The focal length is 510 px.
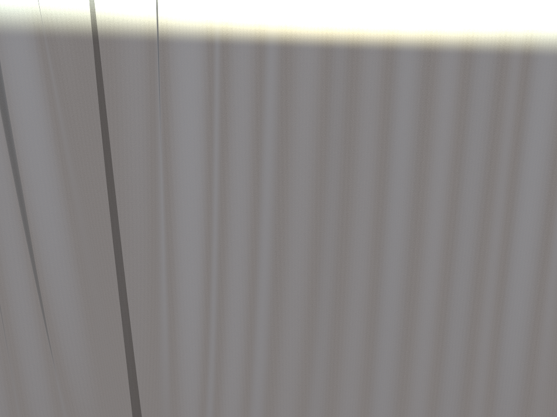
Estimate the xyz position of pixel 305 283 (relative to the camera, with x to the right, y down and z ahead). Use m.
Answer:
(0.06, 0.17, 1.15)

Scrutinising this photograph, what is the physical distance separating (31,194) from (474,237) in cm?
95

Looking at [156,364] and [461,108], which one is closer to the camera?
[461,108]

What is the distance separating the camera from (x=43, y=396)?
1.42m

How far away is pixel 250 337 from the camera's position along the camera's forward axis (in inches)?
49.0

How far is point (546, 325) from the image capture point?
1003 mm

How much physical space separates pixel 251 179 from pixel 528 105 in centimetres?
58

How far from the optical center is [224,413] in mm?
1275

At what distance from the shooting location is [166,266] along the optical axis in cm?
115

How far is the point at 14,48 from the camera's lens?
112 cm

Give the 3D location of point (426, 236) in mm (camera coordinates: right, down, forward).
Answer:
(295, 57, 1004)

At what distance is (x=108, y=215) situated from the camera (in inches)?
47.1

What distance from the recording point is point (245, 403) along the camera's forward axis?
1.30 metres

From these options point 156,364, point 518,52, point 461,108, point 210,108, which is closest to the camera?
point 518,52

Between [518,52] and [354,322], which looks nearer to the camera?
[518,52]

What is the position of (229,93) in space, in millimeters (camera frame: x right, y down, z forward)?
(-95, -227, 1037)

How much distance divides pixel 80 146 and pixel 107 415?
696 mm

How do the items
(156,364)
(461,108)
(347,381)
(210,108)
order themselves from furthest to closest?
(156,364), (347,381), (210,108), (461,108)

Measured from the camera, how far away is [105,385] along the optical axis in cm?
136

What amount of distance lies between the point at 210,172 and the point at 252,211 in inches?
4.8

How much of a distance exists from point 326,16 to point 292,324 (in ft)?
2.15

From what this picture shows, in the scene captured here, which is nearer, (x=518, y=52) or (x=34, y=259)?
(x=518, y=52)

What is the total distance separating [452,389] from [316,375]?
31 cm
